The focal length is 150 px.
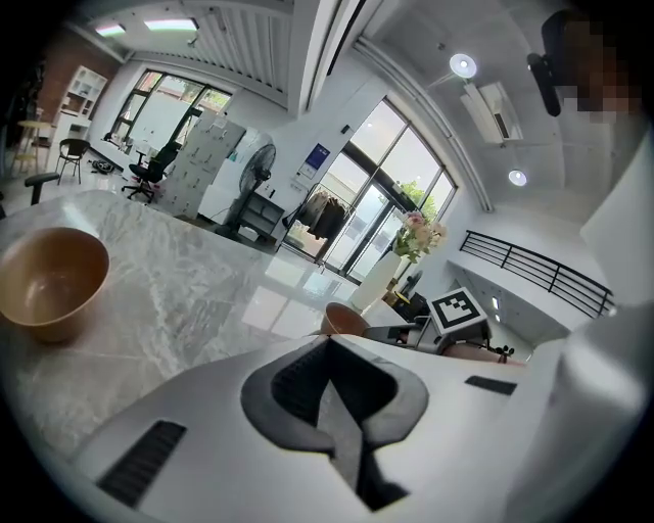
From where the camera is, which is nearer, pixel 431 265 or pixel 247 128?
pixel 247 128

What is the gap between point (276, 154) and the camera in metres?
2.425

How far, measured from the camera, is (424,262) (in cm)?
411.6

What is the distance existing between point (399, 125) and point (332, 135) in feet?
6.522

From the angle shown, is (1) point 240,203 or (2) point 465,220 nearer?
(1) point 240,203

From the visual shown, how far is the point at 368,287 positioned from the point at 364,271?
383.8 centimetres

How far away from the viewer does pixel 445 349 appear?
0.152 metres

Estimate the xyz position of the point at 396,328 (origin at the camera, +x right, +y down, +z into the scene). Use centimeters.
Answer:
(11.0, 10.6, 21.8)

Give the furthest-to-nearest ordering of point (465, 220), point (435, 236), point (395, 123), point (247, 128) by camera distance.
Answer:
1. point (465, 220)
2. point (395, 123)
3. point (247, 128)
4. point (435, 236)

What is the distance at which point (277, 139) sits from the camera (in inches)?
91.61

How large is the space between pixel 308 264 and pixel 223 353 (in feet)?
10.443

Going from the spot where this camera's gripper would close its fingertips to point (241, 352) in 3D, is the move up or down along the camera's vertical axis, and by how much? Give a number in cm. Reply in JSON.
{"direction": "down", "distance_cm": 5.2}

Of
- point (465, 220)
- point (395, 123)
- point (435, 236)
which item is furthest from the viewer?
point (465, 220)

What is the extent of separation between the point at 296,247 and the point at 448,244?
458.8cm

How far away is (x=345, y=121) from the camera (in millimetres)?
2471

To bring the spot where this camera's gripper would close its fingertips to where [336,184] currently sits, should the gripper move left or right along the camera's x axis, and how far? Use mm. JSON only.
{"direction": "right", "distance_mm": 206}

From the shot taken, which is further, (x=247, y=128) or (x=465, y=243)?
(x=465, y=243)

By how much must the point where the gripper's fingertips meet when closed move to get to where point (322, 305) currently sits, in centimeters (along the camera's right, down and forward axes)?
(-1.9, 5.8, 25.9)

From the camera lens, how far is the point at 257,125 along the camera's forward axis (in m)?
2.130

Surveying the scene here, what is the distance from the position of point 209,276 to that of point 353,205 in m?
3.531

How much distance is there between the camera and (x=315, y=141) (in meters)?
2.504

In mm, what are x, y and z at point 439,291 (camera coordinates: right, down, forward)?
(4095, 1122, 4812)

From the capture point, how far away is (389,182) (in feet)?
11.102

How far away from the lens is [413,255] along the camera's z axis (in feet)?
1.464

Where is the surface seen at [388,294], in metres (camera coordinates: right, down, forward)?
(1.499, 0.823, 3.539)

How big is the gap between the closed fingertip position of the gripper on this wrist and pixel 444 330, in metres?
0.150

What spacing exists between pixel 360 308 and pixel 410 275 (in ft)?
14.357
